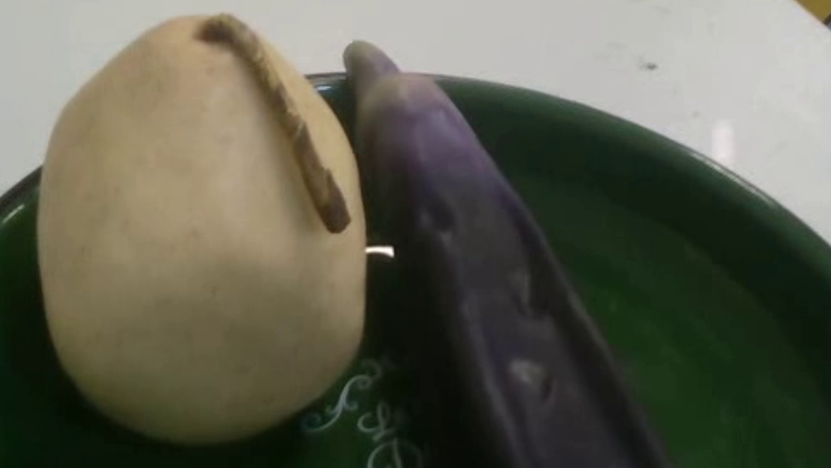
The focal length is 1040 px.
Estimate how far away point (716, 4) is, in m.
0.409
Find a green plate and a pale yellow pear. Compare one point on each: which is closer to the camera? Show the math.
Green plate: pixel (754, 303), depth ≈ 26.8 cm
Pale yellow pear: pixel (202, 234), depth ≈ 18.6 cm
Depths: 18.6 < 26.8
Answer: pale yellow pear
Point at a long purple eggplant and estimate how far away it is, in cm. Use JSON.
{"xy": [546, 389], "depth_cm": 21.2}
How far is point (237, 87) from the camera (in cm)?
19.0
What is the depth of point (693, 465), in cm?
24.7
